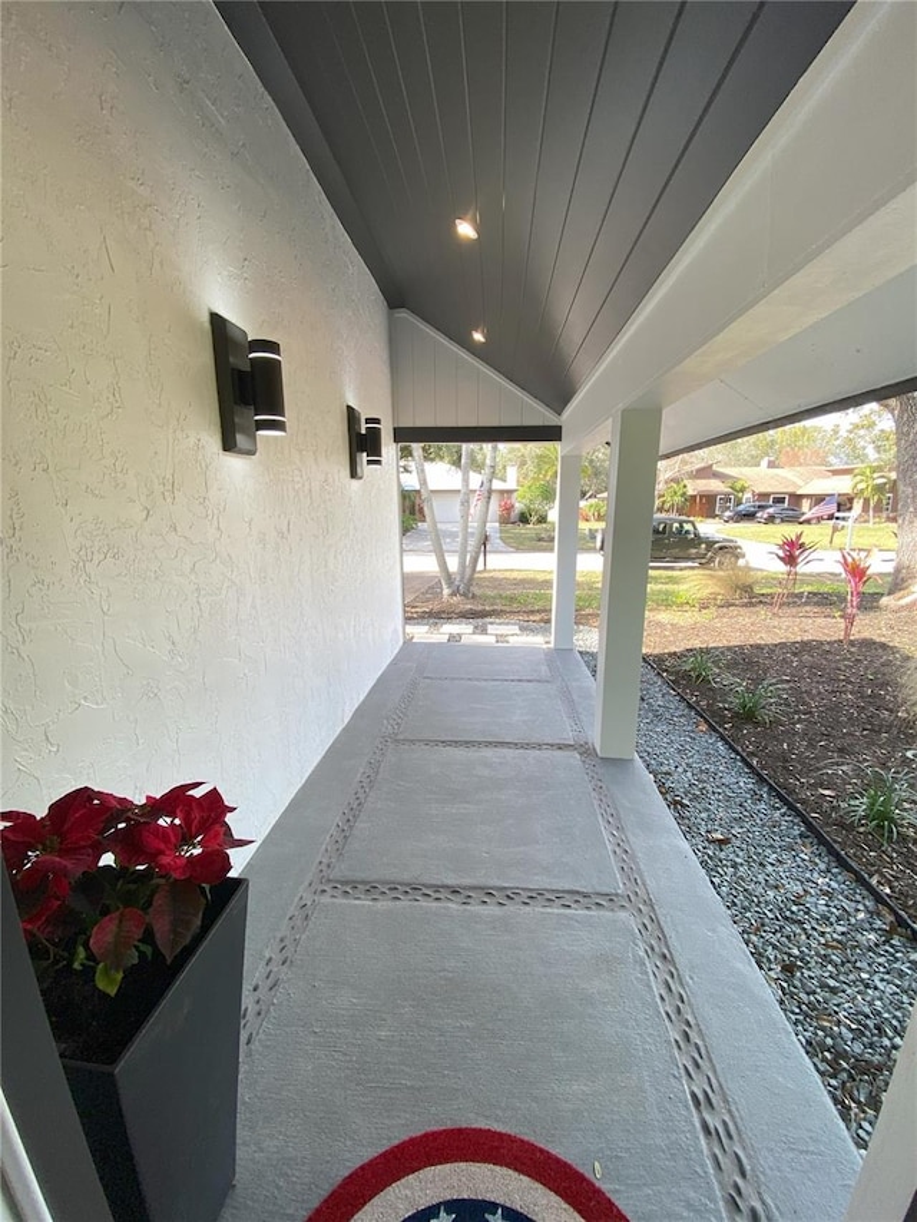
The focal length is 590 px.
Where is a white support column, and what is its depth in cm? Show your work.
Position in the image: (625, 578)
Edge pixels: (613, 758), (636, 411)
Size in pixels = √((636 − 613)² + (758 − 411)²) = 348 px
True size ≈ 238.0 cm
Distance from the camera = focal length × true size ÷ size in pixels = 590 × 238.0 ÷ 348 = 403.5 cm
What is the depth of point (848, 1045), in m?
2.483
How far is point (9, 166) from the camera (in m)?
1.978
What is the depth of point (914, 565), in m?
4.019
